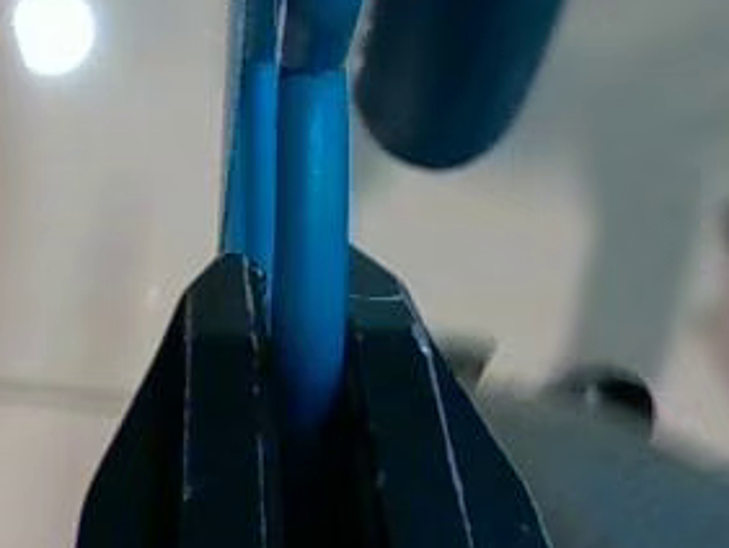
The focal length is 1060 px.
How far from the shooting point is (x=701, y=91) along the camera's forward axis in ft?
2.720

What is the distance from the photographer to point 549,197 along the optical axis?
79.1cm

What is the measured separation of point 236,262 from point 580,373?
71.9cm

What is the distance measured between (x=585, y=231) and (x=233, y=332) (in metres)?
0.735

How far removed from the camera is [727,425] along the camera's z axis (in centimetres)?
82.1

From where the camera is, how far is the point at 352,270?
3.62 inches

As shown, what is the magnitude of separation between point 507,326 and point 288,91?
0.710 m

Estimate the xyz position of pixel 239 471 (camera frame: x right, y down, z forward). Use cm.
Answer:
(-0.9, 1.3, 7.2)

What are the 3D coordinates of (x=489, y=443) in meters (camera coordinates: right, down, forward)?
(0.009, 0.012, 0.078)

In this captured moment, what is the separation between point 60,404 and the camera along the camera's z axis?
69.7 cm

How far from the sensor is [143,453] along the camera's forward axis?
0.077 meters

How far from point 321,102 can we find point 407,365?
0.82 inches

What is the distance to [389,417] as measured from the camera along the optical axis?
0.253ft

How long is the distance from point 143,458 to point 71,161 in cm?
65.5

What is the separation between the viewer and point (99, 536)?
7.1 cm

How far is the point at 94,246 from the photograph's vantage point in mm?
702

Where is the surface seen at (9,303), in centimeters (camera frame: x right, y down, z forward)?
(-23.8, 2.1, 68.8)
